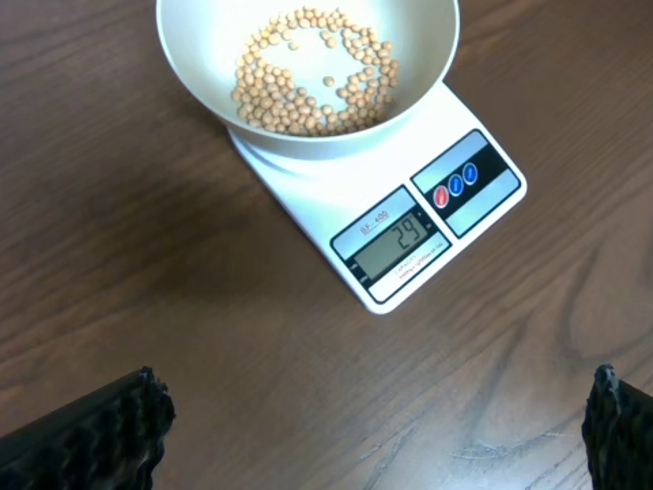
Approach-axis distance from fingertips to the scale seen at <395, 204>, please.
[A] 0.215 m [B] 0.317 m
[A]
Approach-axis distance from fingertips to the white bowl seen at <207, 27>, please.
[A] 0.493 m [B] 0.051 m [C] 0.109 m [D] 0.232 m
[D]
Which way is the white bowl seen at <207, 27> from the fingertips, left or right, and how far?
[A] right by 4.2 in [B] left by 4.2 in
[B]
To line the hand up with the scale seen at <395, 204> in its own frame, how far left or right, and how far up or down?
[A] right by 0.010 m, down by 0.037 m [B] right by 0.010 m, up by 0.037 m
[A]
